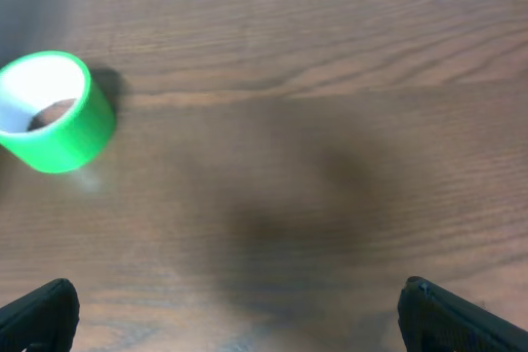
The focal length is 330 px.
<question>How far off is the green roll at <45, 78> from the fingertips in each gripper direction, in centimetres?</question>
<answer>Left 16.6 cm; up 3.5 cm; forward 22.6 cm.</answer>
